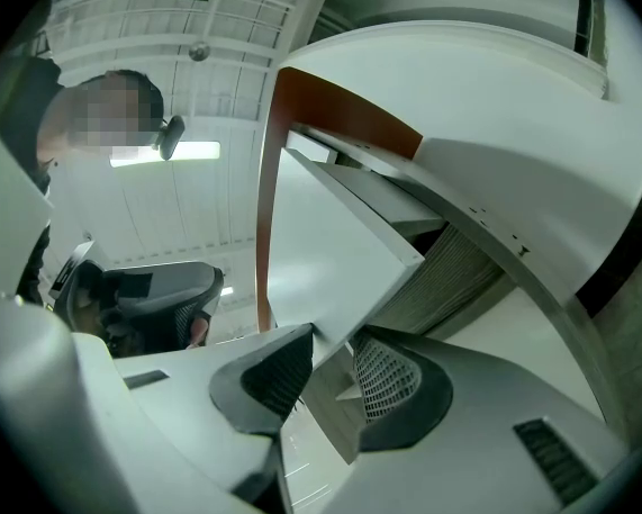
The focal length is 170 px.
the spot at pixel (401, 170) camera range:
0.12 metres
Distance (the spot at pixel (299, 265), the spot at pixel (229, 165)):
2.49 metres
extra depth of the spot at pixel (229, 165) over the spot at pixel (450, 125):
1.63 metres
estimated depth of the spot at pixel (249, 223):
2.71 metres
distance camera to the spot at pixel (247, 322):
4.65 metres
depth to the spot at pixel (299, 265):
0.11 metres
